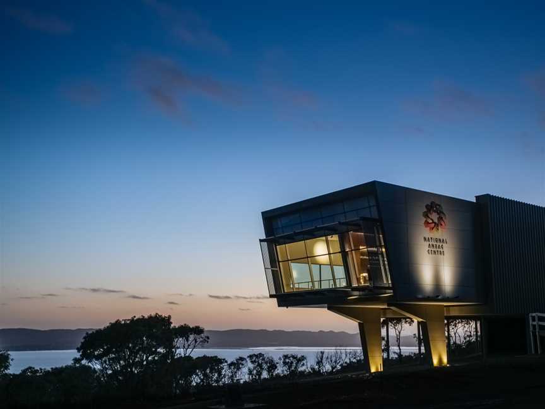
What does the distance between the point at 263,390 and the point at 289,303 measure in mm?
12868

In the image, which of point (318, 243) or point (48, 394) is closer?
point (318, 243)

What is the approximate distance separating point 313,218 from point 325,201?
1.92 m

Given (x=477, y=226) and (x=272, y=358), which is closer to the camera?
(x=477, y=226)

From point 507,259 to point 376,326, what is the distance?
1171 cm

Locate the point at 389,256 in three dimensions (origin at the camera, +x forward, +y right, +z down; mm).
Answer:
(37812, 7718, 3432)

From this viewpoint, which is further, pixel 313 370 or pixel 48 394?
pixel 313 370

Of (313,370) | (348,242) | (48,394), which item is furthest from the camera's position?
(313,370)

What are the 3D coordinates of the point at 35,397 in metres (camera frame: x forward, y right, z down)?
(45.38, -18.80, 15.30)

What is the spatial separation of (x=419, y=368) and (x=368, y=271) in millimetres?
9959

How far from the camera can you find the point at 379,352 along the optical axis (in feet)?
153

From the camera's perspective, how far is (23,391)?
152 ft

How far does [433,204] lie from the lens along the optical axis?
136 feet

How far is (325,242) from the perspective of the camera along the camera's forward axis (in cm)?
3991

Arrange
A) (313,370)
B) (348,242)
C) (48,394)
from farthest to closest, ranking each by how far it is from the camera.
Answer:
(313,370) → (48,394) → (348,242)

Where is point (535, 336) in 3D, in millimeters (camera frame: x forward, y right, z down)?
(48438, 22197, 11165)

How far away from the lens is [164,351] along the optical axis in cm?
5781

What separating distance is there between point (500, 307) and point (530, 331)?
520 cm

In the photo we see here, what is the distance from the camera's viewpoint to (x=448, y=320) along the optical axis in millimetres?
73938

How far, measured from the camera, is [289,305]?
4456 cm

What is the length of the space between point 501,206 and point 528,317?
31.5ft

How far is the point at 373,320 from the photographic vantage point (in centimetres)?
4734

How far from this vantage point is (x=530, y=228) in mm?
48125
